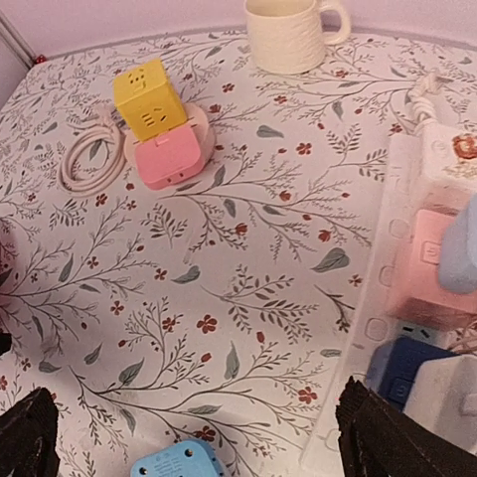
- With pixel x growing to the right, is the white plug's x-coordinate smaller or larger than the gripper's in the camera image?
A: larger
B: smaller
- A
- Swiping the pink adapter away from the gripper: right or left, from the camera's view?
A: right
B: left
- A
- For someone behind the camera facing the same way, is the white plug on their left-hand side?
A: yes
B: no
- B
- If the photo were rotated 90 degrees clockwise, which would be further right: the white plug or the pink adapter?
A: the pink adapter
B: the white plug
- A
